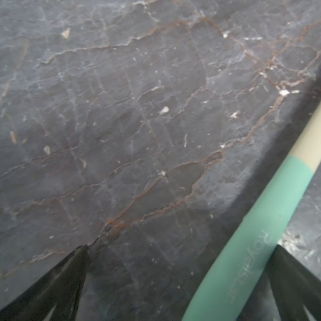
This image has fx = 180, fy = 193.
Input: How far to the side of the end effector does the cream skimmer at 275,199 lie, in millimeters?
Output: Right 50 millimeters
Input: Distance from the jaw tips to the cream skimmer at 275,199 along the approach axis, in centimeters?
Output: 0.9 centimeters
